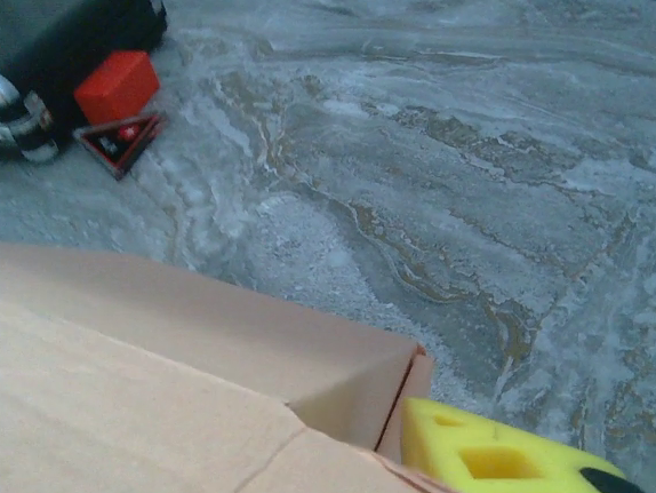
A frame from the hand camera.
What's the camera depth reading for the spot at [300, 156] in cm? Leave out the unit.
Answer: 29.6
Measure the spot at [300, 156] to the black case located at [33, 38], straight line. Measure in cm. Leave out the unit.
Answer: 19.4
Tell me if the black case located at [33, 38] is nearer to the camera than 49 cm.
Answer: Yes.
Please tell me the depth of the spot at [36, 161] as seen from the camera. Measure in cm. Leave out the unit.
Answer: 32.3
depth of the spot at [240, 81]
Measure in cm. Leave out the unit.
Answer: 36.3
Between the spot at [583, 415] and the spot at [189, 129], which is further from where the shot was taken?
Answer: spot at [189, 129]
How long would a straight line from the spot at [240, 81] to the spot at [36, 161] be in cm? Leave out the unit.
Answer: 16.3
